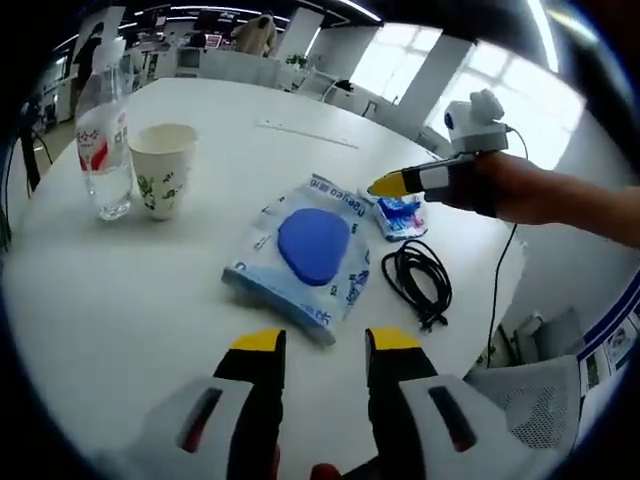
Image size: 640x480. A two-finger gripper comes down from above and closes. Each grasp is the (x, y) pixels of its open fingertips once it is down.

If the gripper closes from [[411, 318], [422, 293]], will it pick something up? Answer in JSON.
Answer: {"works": true}

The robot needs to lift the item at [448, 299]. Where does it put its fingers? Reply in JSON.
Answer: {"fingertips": [[429, 286], [452, 307]]}

